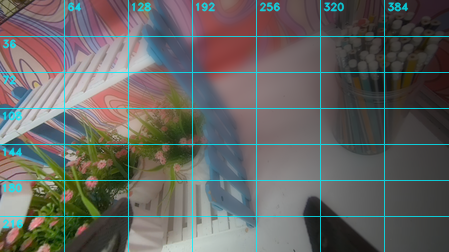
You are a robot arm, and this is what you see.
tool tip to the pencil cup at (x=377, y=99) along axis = 12.5 centimeters
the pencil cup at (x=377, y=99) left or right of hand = Right
